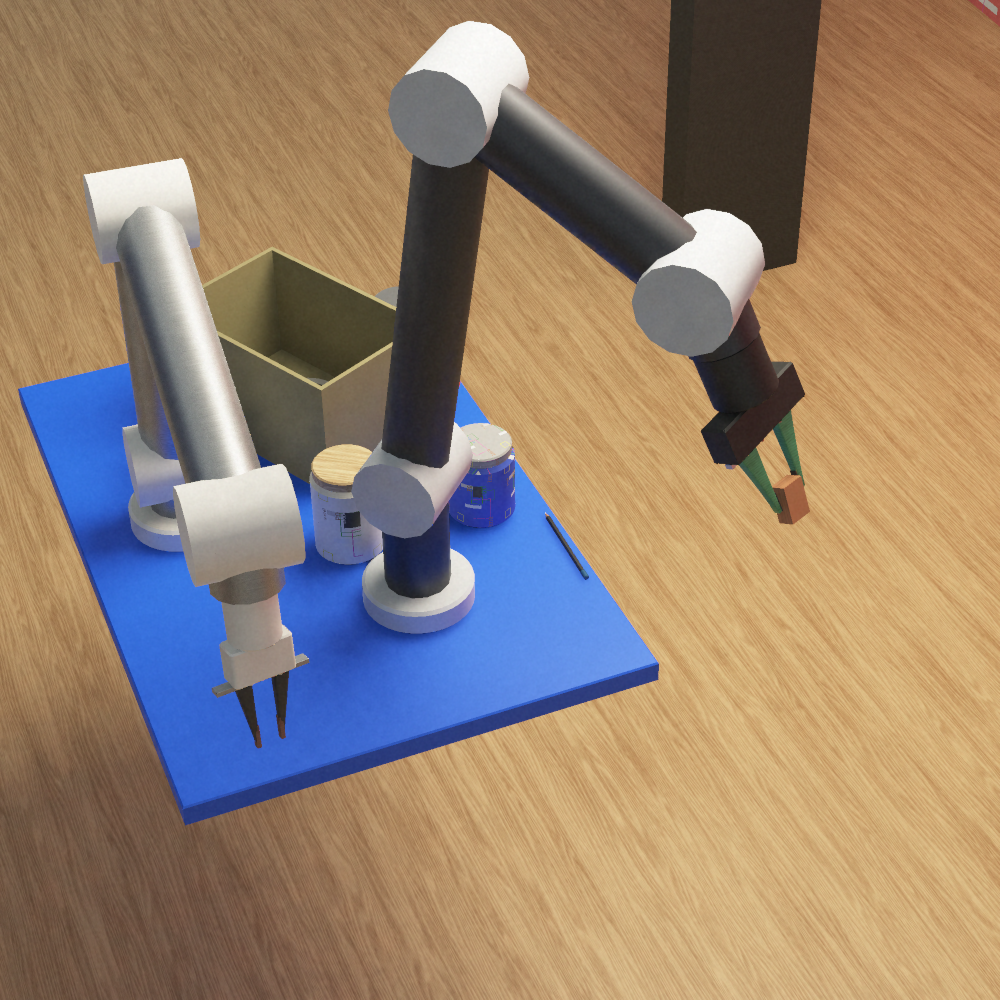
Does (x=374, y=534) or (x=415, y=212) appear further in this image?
(x=374, y=534)

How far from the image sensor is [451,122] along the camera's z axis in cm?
191.8

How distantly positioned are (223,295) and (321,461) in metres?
0.40

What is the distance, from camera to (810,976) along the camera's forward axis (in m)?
2.85

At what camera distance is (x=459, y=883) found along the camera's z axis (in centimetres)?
299.7

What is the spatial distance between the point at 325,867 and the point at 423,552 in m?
0.88

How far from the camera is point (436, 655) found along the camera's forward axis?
7.671ft

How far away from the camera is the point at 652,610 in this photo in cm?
347.9

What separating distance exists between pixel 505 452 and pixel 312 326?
44.2 centimetres

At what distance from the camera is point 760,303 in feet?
13.95

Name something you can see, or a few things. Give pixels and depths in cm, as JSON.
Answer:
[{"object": "jar", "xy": [486, 479], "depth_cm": 246.8}, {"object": "block", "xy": [791, 499], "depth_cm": 209.6}]

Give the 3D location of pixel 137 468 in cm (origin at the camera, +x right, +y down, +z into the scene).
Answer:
(-44.7, -3.9, 241.9)

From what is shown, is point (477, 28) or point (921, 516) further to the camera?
point (921, 516)

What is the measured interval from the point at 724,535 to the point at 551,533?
1.18m

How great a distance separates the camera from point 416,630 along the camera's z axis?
2360 millimetres

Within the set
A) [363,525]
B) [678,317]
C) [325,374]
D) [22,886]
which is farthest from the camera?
[22,886]

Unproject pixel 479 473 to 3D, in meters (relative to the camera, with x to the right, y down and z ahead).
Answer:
(-0.026, -0.033, 2.462)

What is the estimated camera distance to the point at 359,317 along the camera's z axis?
2.68 m
